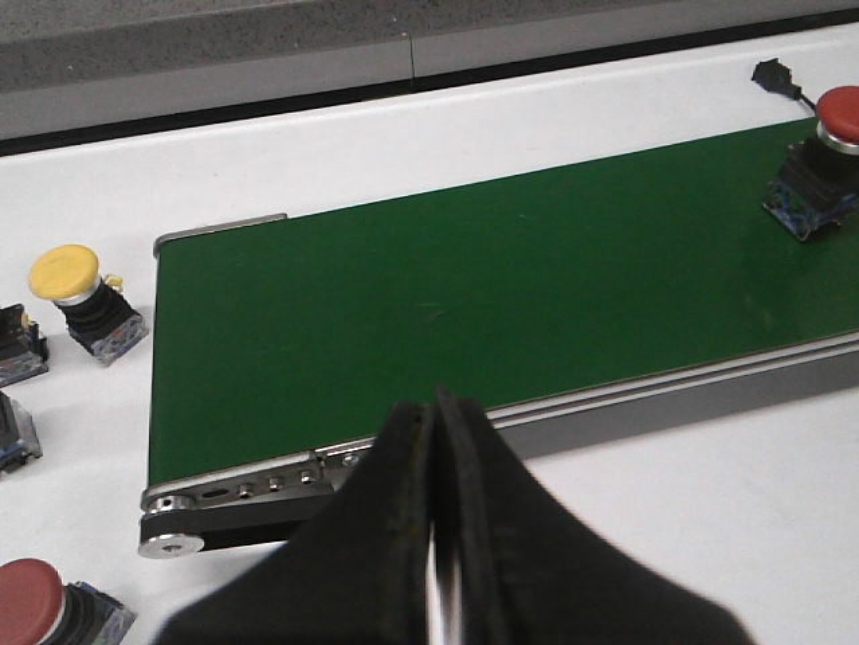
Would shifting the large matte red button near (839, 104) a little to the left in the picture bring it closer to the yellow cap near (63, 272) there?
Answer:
yes
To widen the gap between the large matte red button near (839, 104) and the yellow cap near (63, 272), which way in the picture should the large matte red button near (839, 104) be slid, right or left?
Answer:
right
